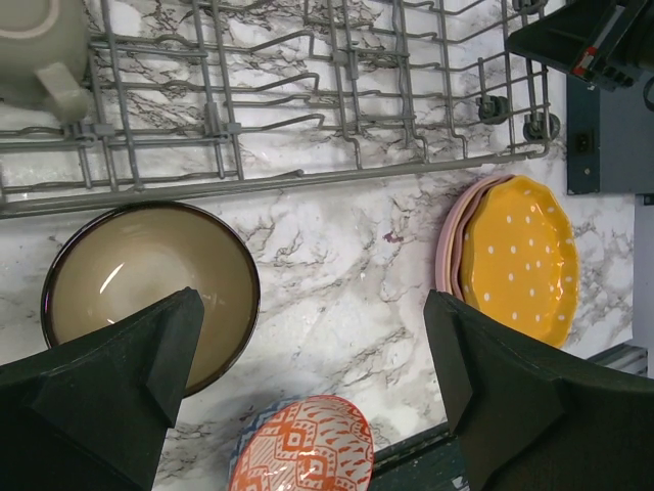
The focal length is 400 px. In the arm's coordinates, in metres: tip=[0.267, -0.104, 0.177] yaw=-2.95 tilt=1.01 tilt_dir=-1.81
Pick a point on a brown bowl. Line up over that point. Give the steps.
Brown bowl: pixel (144, 251)
Spot straight below the gripper: (204, 280)
Error right in the image ≈ -0.033 m
Error up in the image ≈ 0.020 m
Image right, in the arm's axes = (cos(yaw), sin(yaw)) = (cos(-2.95), sin(-2.95)) = (-0.982, -0.190)
Image up, in the arm's axes = (-sin(yaw), cos(yaw)) = (0.190, -0.982)
Move = error right × image right + error up × image up = -0.033 × (-0.982, -0.190) + 0.020 × (0.190, -0.982) = (0.036, -0.013) m
Target = tip + move = (0.267, -0.104) + (0.036, -0.013) = (0.303, -0.117) m
Length of the move = √(0.036² + (-0.013)²) = 0.038 m
Already lined up (within 0.02 m)? 0.038 ≥ 0.02, so no
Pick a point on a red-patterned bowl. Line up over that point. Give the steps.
Red-patterned bowl: pixel (314, 447)
Spot straight below the gripper: (204, 280)
Error right in the image ≈ 0.096 m
Error up in the image ≈ -0.144 m
Image right, in the arm's axes = (cos(yaw), sin(yaw)) = (cos(-2.95), sin(-2.95)) = (-0.982, -0.190)
Image up, in the arm's axes = (-sin(yaw), cos(yaw)) = (0.190, -0.982)
Move = error right × image right + error up × image up = 0.096 × (-0.982, -0.190) + (-0.144) × (0.190, -0.982) = (-0.122, 0.123) m
Target = tip + move = (0.267, -0.104) + (-0.122, 0.123) = (0.145, 0.019) m
Length of the move = √((-0.122)² + 0.123²) = 0.173 m
Already lined up (within 0.02 m)? 0.173 ≥ 0.02, so no
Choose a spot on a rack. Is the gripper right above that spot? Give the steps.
Rack: pixel (264, 94)
Spot straight below the gripper: (204, 280)
Error right in the image ≈ 0.053 m
Error up in the image ≈ 0.141 m
Image right, in the arm's axes = (cos(yaw), sin(yaw)) = (cos(-2.95), sin(-2.95)) = (-0.982, -0.190)
Image up, in the arm's axes = (-sin(yaw), cos(yaw)) = (0.190, -0.982)
Move = error right × image right + error up × image up = 0.053 × (-0.982, -0.190) + 0.141 × (0.190, -0.982) = (-0.025, -0.149) m
Target = tip + move = (0.267, -0.104) + (-0.025, -0.149) = (0.242, -0.253) m
Length of the move = √((-0.025)² + (-0.149)²) = 0.151 m
Lined up (within 0.02 m)? 0.151 ≥ 0.02, so no
